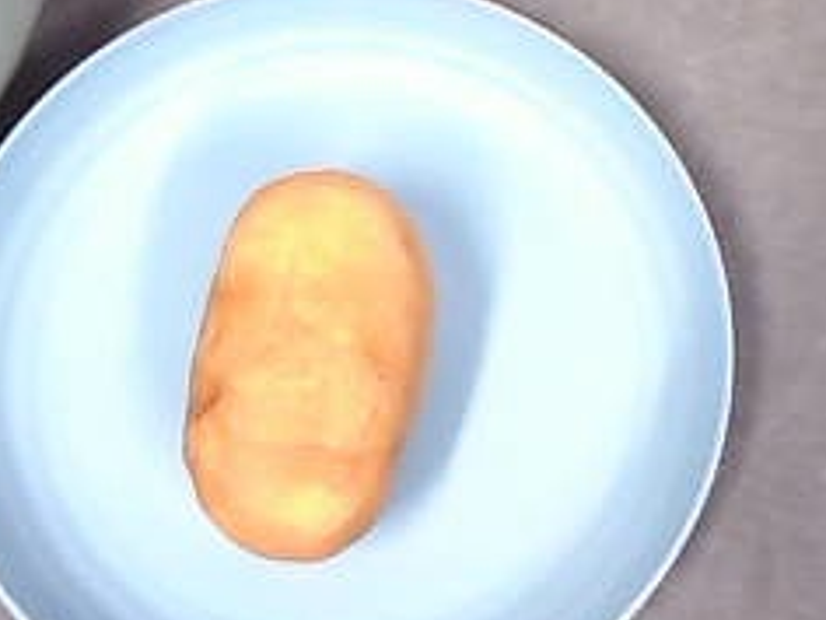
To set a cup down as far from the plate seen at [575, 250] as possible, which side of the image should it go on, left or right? Left
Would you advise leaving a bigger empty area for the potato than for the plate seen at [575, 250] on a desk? No
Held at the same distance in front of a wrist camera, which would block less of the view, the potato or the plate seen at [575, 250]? The potato
